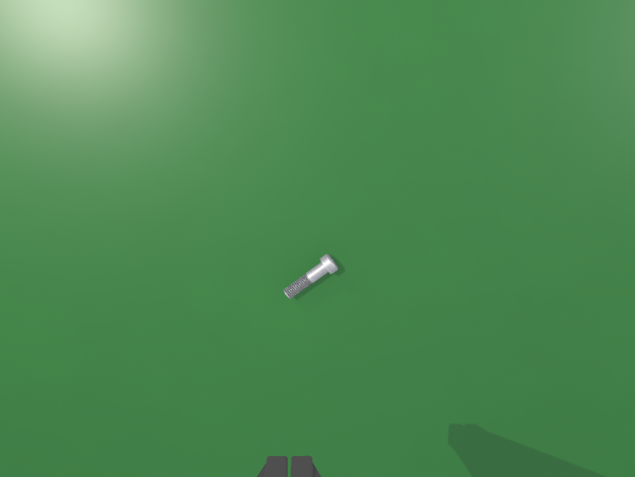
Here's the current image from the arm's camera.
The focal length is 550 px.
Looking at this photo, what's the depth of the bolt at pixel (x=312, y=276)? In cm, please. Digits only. 25.7
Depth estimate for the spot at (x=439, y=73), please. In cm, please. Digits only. 24.7
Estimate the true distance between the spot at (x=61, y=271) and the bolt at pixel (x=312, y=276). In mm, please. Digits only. 121
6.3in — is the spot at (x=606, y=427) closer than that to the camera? No
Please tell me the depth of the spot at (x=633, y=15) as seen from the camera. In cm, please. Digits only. 24.4
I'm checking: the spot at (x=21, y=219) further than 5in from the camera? Yes
